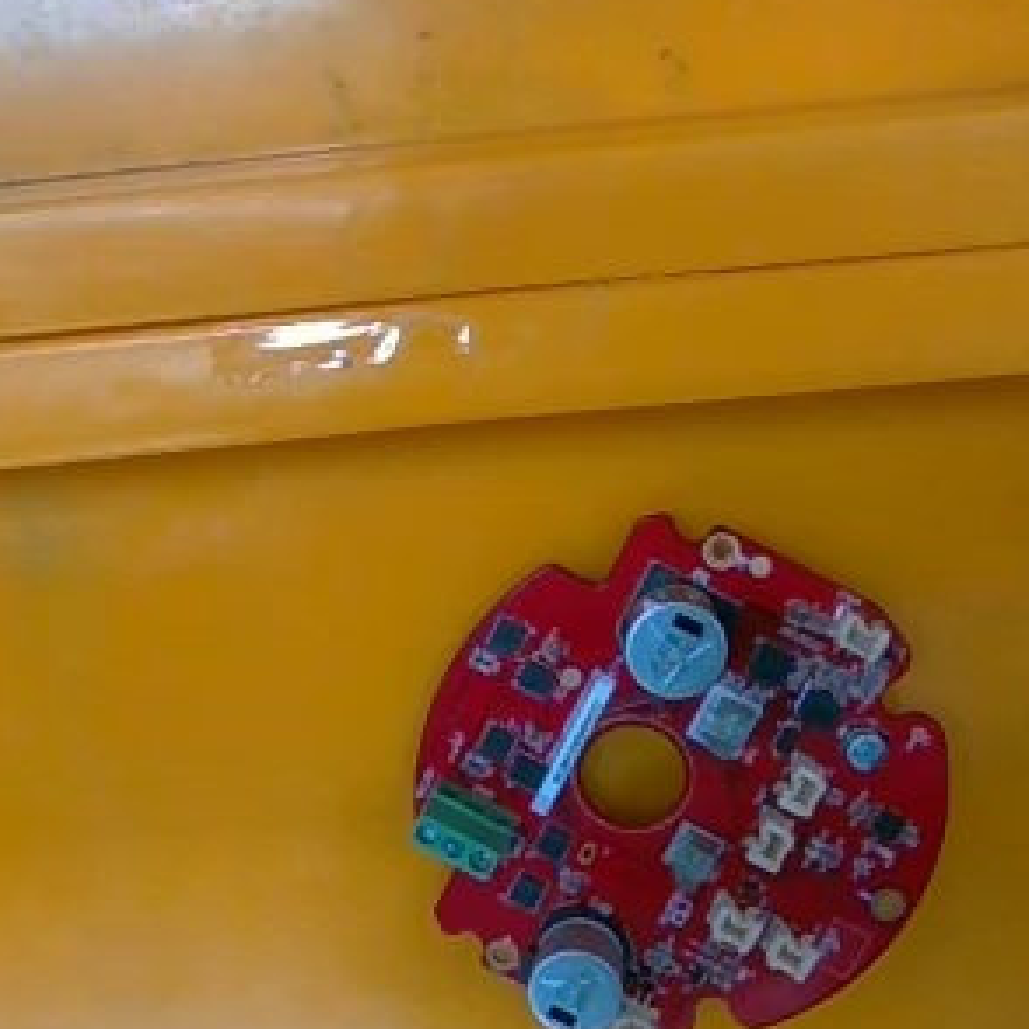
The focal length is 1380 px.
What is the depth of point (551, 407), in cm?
16.7
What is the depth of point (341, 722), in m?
0.247
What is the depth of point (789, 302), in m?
0.163
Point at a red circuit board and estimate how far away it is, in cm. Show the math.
Pixel: (813, 673)
Endpoints: (452, 669), (915, 901)
Apparent span = sqrt((915 - 452)^2 + (901 - 669)^2) = 518 px
True span: about 9.1 cm
Depth = focal length * true span / apparent span = 1380 * 9.1 / 518 = 24.2 cm
